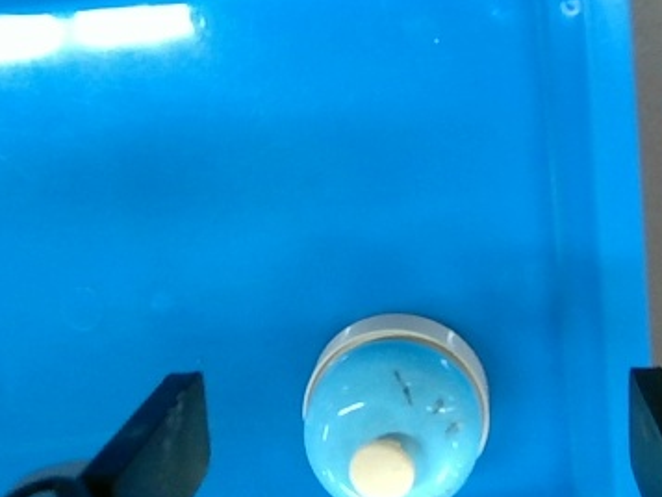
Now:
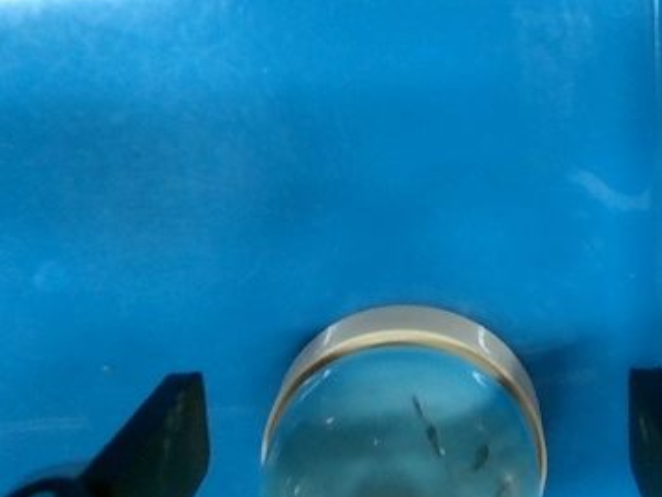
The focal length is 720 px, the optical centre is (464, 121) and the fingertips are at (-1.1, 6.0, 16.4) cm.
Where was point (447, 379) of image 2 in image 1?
[418, 359]
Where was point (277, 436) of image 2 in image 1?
[313, 401]
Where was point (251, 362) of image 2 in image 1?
[294, 354]
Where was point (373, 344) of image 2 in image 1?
[372, 339]
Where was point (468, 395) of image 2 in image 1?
[430, 369]
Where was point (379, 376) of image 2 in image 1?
[374, 359]
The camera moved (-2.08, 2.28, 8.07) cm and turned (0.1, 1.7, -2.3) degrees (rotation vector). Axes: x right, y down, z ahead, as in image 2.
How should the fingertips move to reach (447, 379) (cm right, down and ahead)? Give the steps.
Match in image 1: (418, 359)
Lens distortion: small
Without the rotation = (418, 359) rotated by (-0.1, -1.7, 2.3) degrees = (387, 359)
Parallax in x = 387 - 447 = -60 px
Pixels from centre = 387 - 464 = -77 px
Depth = (focal length * move right - pixels from centre * move ahead) / parallax = (720 * (-2.08) - (-77) * 8.07) / (-60) = (-1497.6 - (-621.39)) / (-60) = -876.21 / (-60) = 14.6 cm
Right of the camera = (x - centre x) * depth / focal length = (447 - 464) * 14.6 / 720 = -0.3 cm
Down from the camera = (y - centre y) * depth / focal length = (379 - 121) * 14.6 / 720 = 5.2 cm
Offset = (right, down, depth) - fingertips = (-0.3, 5.2, 14.6) - (-1.1, 6.0, 16.4) = (0.8, -0.8, -1.8) cm
Between the fingers? yes
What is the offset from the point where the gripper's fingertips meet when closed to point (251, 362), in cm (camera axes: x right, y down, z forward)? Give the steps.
Match in image 1: (294, 354)
Lens distortion: small, but there's too little parallax to triangulate reliably
Depth: about 16.9 cm
Right of the camera = (x - centre x) * depth / focal length = (251 - 464) * 16.9 / 720 = -5.0 cm
Down from the camera = (y - centre y) * depth / focal length = (362 - 121) * 16.9 / 720 = 5.7 cm
Offset = (right, down, depth) - fingertips = (-5.0, 5.7, 16.9) - (-1.1, 6.0, 16.4) = (-3.9, -0.3, 0.5) cm
Between the fingers? maybe
